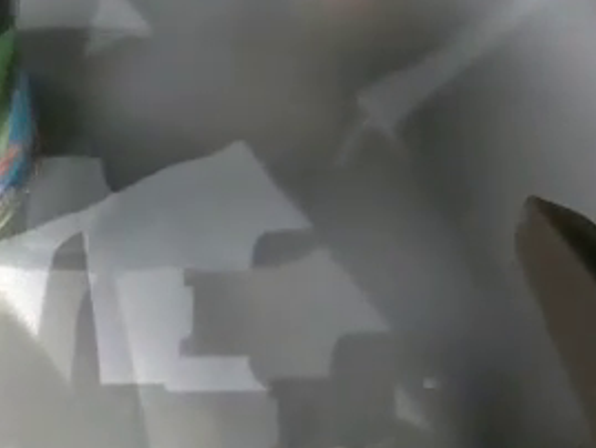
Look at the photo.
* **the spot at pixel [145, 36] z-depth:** 9 in
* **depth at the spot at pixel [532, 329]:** 9 in
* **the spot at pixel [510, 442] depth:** 8 in
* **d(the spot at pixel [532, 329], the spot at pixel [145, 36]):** 6 in
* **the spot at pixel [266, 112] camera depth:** 9 in
